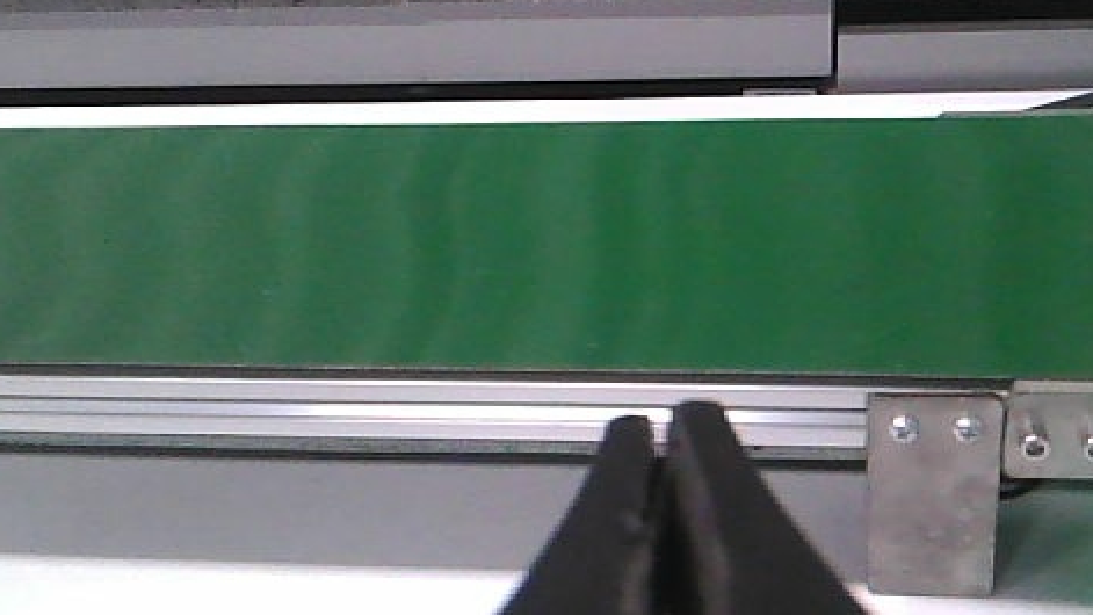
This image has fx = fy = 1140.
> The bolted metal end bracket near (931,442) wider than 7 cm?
Nope
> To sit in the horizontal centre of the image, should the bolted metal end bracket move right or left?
left
